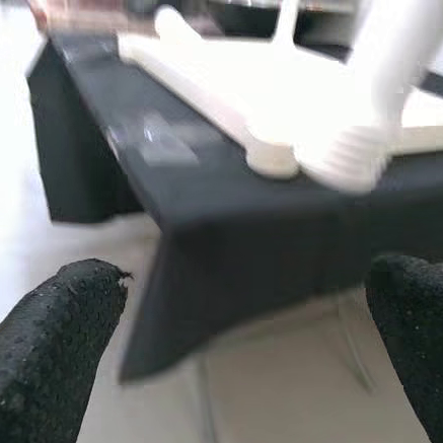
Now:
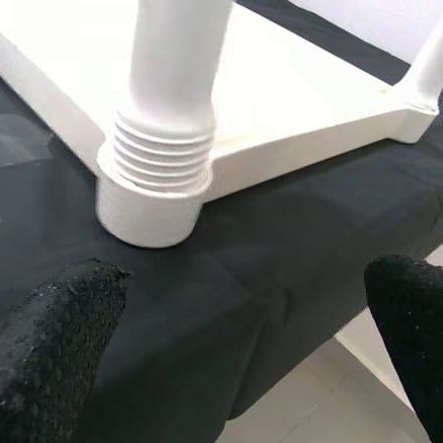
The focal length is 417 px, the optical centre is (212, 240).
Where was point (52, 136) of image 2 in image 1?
[224, 133]
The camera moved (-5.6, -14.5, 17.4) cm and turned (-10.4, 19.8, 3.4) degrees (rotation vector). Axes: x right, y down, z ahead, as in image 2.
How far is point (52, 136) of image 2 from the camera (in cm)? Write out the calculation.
In image 1: (224, 133)
Lens distortion: small
With the camera's turn undone = (224, 133) rotated by (10.4, -19.8, -3.4) degrees = (61, 42)
Shift in y = 42 − 136 = -94 px
Pixels from centre = 42 − 240 = -198 px
Depth = (focal length × move down − pixels from centre × move ahead) ÷ shift = (417 × (-14.5) − (-198) × 17.4) ÷ (-94) = (-6046.5 − (-3445.2)) ÷ (-94) = -2601.3 ÷ (-94) = 27.7 cm
